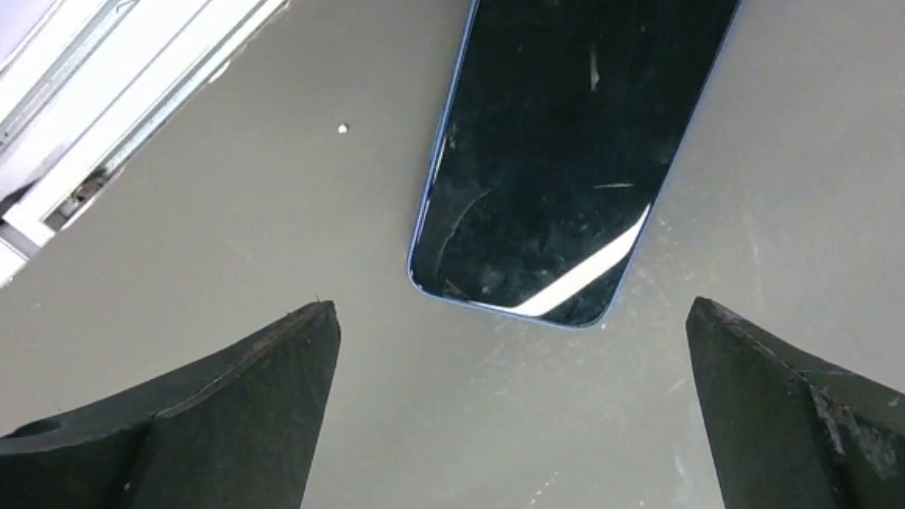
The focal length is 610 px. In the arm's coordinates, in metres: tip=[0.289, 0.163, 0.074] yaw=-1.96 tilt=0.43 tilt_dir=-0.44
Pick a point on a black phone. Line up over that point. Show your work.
Black phone: at (603, 5)
Going straight down, the gripper lands at: (508, 230)
Offset right in the picture: about 0.027 m
Offset up in the picture: about 0.068 m
Picture right, in the arm's axes = (cos(yaw), sin(yaw)) = (cos(-1.96), sin(-1.96)) = (-0.379, -0.925)
Picture up, in the arm's axes = (-sin(yaw), cos(yaw)) = (0.925, -0.379)
Move = offset right * picture right + offset up * picture up = 0.027 * (-0.379, -0.925) + 0.068 * (0.925, -0.379) = (0.053, -0.051) m
Target = tip + move = (0.289, 0.163) + (0.053, -0.051) = (0.342, 0.112) m
Distance to move = sqrt(0.053^2 + (-0.051)^2) = 0.074 m
Lined up to begin with (within 0.02 m)? 0.074 >= 0.02, so no
